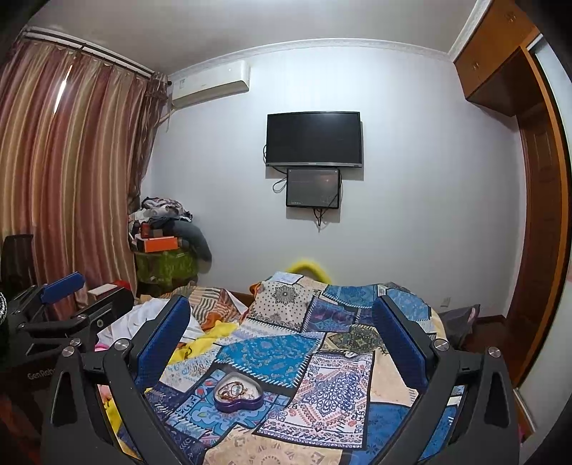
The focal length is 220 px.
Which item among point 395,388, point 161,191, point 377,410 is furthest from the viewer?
point 161,191

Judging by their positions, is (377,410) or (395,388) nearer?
(377,410)

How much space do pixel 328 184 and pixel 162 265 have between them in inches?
54.80

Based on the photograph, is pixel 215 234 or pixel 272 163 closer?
pixel 272 163

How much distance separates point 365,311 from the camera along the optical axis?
84.3 cm

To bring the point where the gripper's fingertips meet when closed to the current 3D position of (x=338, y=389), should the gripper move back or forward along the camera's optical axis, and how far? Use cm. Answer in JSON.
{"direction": "forward", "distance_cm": 21.4}

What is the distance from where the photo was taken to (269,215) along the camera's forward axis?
5.738ft

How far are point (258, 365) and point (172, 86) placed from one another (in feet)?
8.621

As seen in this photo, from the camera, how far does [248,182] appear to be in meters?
1.762

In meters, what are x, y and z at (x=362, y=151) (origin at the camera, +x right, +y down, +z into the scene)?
(0.622, -0.630, 1.478)

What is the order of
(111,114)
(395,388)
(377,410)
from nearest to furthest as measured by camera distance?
1. (377,410)
2. (395,388)
3. (111,114)

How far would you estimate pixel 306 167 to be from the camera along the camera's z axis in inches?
61.47

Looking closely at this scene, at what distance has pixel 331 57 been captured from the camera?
141.2 centimetres

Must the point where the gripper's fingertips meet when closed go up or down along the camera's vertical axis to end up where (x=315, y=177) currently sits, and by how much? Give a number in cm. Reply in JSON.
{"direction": "up", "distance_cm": 46.0}

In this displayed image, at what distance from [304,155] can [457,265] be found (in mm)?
1525

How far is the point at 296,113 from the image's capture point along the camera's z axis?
1.515 m

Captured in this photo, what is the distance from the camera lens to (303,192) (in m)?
1.576

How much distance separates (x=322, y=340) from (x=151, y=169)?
2.339 metres

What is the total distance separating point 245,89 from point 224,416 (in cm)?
215.4

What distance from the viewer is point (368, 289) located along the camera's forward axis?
0.988 m

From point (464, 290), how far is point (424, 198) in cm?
89.3

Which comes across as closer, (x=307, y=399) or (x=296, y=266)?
(x=307, y=399)

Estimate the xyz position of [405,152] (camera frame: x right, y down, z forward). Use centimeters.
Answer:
(95.9, -63.6, 138.1)

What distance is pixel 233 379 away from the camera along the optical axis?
0.394 m

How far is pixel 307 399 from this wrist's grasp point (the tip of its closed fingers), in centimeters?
33.7

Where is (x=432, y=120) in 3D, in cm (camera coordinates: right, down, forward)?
(122.9, -93.2, 126.5)

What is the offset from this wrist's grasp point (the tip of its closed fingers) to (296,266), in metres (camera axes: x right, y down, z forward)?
(0.138, 0.195, 1.589)
